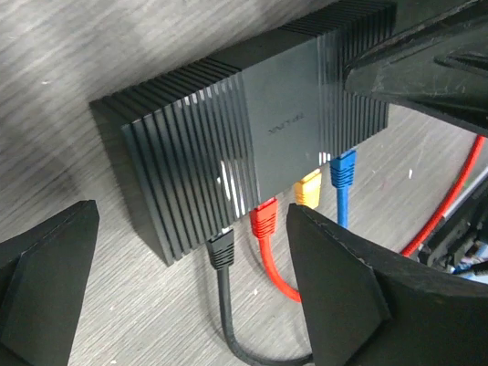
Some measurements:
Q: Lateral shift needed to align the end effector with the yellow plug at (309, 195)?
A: Right: 6.7 cm
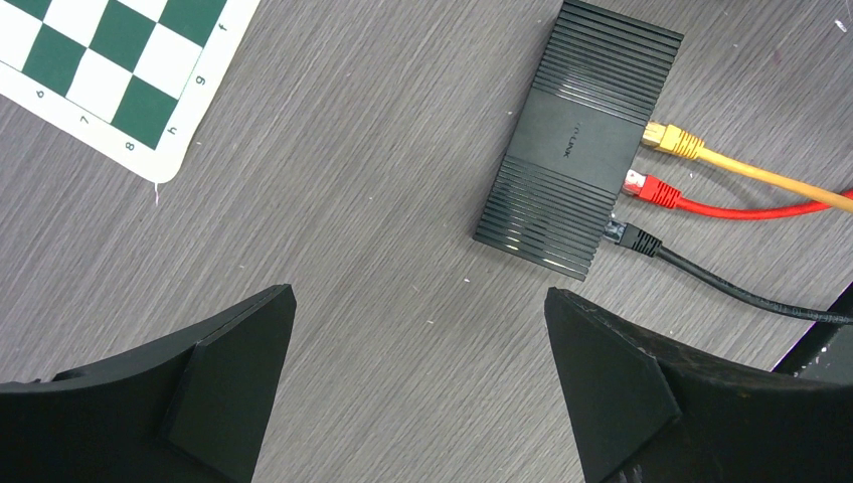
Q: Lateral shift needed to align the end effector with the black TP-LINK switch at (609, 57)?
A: Right: 10.1 cm
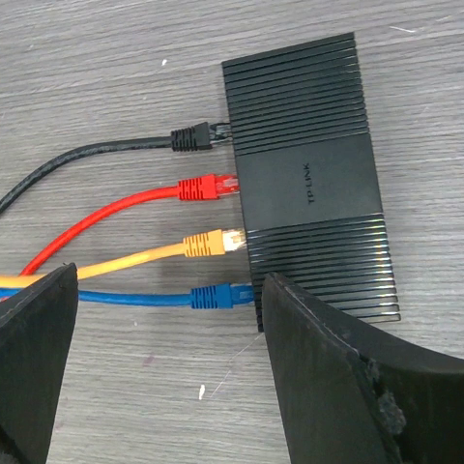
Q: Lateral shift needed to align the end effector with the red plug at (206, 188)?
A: Right: 2.1 cm
